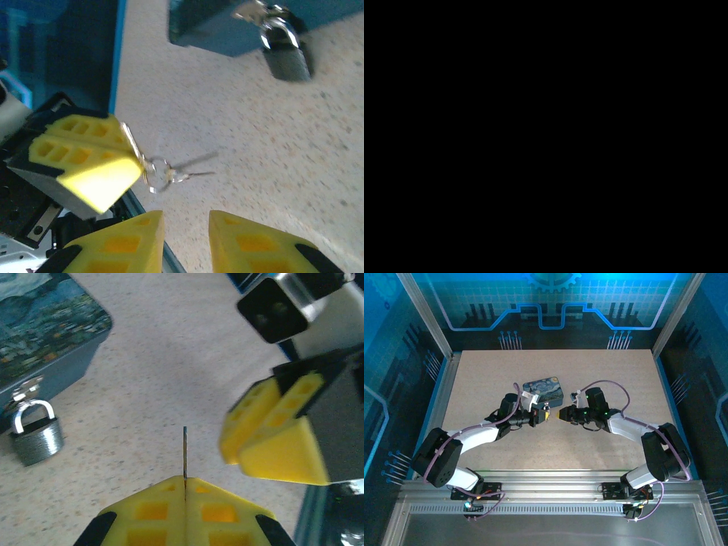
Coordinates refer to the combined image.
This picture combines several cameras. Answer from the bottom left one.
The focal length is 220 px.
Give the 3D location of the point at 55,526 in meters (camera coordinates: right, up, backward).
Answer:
(-0.092, -0.086, -0.161)

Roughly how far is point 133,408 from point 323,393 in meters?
0.185

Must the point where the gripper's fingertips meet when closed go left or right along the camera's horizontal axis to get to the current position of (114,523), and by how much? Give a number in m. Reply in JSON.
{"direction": "left", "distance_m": 0.019}

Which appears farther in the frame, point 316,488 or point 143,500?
point 316,488

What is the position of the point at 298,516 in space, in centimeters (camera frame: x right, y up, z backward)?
(17.7, -16.1, -33.1)

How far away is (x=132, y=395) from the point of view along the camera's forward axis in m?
0.250

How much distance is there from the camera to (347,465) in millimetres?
104

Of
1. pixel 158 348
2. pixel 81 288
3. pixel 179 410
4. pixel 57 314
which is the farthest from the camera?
pixel 158 348

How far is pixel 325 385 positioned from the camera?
0.105 metres

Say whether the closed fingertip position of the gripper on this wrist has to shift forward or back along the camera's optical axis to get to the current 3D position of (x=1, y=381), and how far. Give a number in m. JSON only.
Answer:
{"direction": "forward", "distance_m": 0.021}

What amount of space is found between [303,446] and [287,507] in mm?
279

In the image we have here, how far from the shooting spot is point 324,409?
101mm

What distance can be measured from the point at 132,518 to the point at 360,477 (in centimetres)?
10.8

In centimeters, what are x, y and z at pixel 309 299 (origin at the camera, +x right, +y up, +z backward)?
(7.3, 6.3, -12.6)

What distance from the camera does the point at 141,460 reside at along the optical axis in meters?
0.223

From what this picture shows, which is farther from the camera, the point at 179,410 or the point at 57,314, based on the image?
the point at 179,410

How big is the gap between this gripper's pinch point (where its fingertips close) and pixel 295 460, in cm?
5.4

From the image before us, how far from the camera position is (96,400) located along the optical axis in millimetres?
223

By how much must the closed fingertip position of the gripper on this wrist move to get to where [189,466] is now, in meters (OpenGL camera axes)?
(0.007, -0.032, -0.161)

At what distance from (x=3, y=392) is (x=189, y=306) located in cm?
36.4

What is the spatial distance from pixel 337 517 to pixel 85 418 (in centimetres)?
43.4

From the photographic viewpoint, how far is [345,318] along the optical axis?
0.129m

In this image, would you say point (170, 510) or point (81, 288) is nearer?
point (170, 510)

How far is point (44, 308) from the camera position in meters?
0.146

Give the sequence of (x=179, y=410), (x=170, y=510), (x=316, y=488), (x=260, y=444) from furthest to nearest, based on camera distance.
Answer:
(x=316, y=488) > (x=179, y=410) > (x=260, y=444) > (x=170, y=510)

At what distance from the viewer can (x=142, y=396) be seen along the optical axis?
0.846 ft

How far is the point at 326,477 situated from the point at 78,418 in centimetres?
19.4
